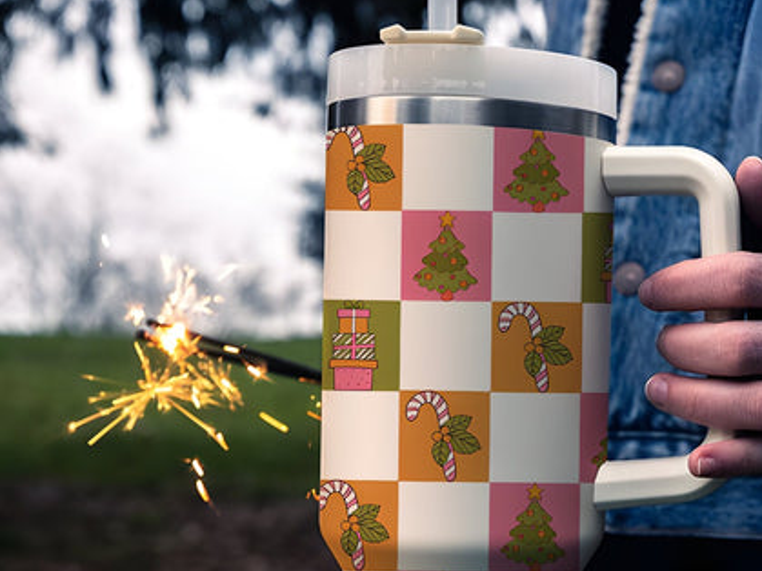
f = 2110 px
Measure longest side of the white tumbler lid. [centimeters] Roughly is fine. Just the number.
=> 10
